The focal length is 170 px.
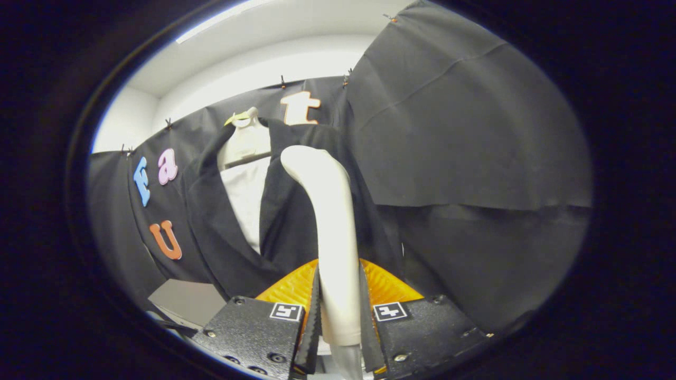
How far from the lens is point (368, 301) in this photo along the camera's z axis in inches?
2.90

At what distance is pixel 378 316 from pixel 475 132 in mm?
414

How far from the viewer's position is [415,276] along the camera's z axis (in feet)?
2.223

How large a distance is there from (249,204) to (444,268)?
62.8cm

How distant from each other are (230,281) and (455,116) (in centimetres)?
67.7

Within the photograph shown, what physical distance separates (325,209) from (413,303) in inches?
3.78

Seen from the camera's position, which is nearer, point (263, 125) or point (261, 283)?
point (261, 283)

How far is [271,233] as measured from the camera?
28.7 centimetres

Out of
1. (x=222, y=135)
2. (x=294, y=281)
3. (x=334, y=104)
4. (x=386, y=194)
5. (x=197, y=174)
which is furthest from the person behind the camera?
(x=334, y=104)

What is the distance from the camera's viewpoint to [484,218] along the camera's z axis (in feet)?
0.972

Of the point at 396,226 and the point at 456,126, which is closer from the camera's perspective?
the point at 456,126

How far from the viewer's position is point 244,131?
0.314 meters

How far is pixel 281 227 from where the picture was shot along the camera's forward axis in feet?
0.963

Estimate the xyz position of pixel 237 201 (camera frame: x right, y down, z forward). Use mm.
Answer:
(-207, 19, 290)

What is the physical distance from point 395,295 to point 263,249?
28.0cm

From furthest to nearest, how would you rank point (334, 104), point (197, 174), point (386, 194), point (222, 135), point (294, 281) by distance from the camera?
point (334, 104) → point (386, 194) → point (222, 135) → point (197, 174) → point (294, 281)

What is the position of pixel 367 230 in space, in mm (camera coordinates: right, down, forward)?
(51, 89, 344)

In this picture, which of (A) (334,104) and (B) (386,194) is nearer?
(B) (386,194)

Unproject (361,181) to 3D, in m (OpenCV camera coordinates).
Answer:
(0.041, -0.029, 0.366)

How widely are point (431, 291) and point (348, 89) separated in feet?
4.133

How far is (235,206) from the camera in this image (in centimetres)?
28.8

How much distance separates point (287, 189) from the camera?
0.957 feet

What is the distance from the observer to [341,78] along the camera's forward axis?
0.832 m
